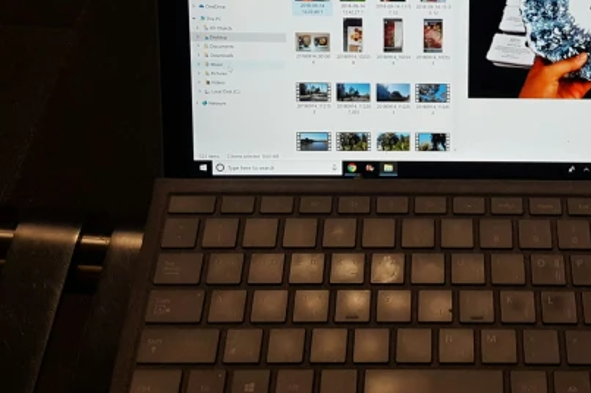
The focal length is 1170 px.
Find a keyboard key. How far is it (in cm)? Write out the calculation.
Pixel: (434, 387)
Edge pixels: (365, 387), (503, 389)
Size in pixels = sqrt((503 - 365)**2 + (389 - 387)**2) = 138 px
True size ~ 6.1 cm
Distance from the camera = focal length * true size / size in pixels = 1170 * 6.1 / 138 = 51.7 cm
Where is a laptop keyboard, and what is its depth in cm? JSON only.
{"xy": [448, 305], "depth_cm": 54.5}
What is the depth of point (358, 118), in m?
0.590
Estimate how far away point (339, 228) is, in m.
0.568
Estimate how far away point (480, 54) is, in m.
0.584
